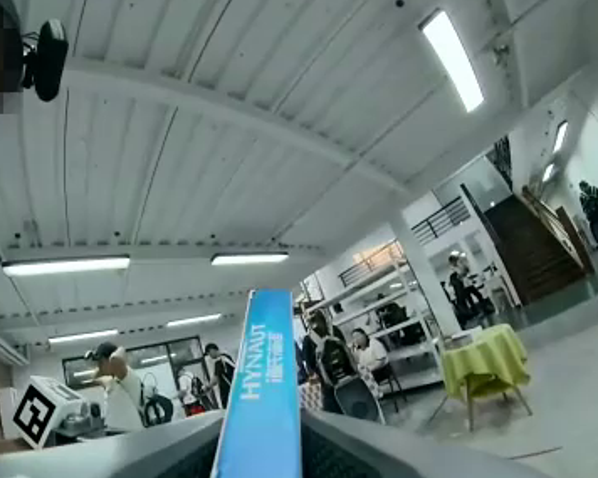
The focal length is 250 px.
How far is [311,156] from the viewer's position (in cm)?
258.3

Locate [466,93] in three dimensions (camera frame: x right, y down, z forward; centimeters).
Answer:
(137.2, -123.7, 182.8)

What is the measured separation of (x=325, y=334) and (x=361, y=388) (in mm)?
598

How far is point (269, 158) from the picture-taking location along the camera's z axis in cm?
237.5

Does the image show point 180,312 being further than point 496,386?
Yes

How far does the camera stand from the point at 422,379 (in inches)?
114.23

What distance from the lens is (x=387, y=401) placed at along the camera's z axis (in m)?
2.97

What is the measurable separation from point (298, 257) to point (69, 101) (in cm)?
356.2

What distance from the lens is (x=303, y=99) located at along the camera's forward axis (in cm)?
194.8

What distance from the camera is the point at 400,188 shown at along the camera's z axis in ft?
11.21

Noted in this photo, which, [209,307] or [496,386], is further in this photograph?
[209,307]

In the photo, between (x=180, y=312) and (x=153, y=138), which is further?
(x=180, y=312)

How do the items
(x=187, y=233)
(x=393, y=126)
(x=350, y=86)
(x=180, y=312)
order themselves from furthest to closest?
(x=180, y=312)
(x=187, y=233)
(x=393, y=126)
(x=350, y=86)

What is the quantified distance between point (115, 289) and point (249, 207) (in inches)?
91.47

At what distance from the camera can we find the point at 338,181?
283.1 cm

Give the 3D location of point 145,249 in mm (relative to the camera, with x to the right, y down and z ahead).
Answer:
(-1747, 69, 2594)

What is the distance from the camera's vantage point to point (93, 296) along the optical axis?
114.74 inches

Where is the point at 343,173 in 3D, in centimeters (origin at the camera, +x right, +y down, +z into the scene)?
(47.9, -70.8, 274.1)

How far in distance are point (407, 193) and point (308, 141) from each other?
217.9 cm

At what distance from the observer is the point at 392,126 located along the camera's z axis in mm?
2326

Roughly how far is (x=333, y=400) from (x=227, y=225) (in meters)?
2.26

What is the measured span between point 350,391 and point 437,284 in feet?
7.13

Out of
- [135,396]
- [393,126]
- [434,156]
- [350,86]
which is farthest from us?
[434,156]
